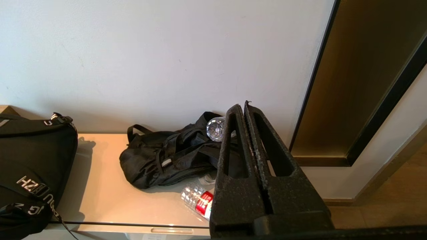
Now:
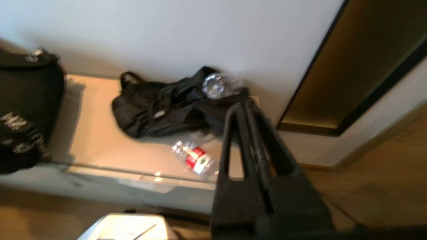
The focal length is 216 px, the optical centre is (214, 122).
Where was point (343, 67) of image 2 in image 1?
[338, 97]
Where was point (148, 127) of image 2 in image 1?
[156, 176]
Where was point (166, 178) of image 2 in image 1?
[177, 227]
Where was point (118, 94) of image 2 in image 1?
[127, 146]
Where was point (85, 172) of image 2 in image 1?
[95, 229]
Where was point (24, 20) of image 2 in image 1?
[43, 91]
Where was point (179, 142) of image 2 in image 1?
[188, 189]
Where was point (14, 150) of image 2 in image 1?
[26, 213]
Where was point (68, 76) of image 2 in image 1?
[79, 135]
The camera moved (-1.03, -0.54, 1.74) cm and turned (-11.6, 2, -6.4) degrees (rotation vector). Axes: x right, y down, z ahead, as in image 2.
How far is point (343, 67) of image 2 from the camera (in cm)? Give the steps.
Same point in image 1: (338, 97)
Lens distortion: small
With the camera's turn undone = (338, 97) rotated by (11.6, -2, 6.4) degrees = (337, 66)
Shift in x = 337 - 343 = -6 px, too small to triangulate
Depth by eye ~ 65.8 cm
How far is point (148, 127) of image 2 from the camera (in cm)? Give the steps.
Same point in image 1: (156, 176)
Lens distortion: small
With the camera's turn undone = (156, 176) rotated by (11.6, -2, 6.4) degrees = (146, 125)
Shift in x = 146 - 148 = -2 px, too small to triangulate
Depth by eye ~ 60.7 cm
